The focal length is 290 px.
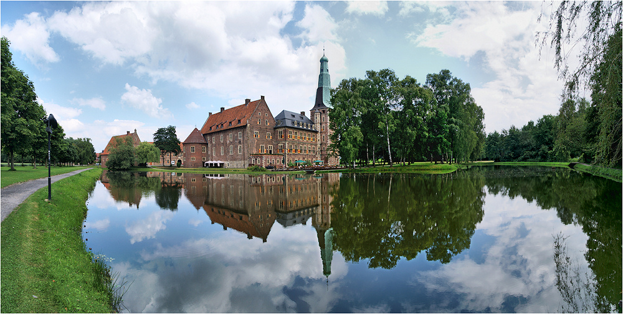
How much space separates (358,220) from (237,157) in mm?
51184

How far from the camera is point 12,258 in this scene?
6059mm

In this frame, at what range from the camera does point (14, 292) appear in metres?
4.76

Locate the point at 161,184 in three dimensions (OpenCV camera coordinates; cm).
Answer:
(-1509, 273, 2873)

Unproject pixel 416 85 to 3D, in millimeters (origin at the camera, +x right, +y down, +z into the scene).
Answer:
(15571, -10581, 42312)

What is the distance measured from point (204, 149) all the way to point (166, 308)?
67.2 meters

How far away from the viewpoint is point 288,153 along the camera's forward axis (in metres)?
59.6

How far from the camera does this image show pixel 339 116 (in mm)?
41500

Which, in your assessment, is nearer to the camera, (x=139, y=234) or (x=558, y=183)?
(x=139, y=234)

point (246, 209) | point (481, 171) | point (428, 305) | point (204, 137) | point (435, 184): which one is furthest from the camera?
point (204, 137)

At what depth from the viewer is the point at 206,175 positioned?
44.3m

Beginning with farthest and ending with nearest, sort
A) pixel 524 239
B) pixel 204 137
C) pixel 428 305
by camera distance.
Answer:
1. pixel 204 137
2. pixel 524 239
3. pixel 428 305

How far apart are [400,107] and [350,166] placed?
11619mm

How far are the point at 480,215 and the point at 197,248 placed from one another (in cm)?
1133

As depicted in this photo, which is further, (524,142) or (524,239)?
(524,142)

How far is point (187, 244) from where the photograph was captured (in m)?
8.88

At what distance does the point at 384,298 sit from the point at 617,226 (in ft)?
34.3

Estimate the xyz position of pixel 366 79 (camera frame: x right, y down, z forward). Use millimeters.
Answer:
(8202, -11539, 42438)

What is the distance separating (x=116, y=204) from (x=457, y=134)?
44.1 meters

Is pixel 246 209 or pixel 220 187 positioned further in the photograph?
pixel 220 187

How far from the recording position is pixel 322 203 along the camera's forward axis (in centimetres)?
1563

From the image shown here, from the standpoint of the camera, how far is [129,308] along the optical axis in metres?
5.33

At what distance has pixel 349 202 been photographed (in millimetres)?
15312
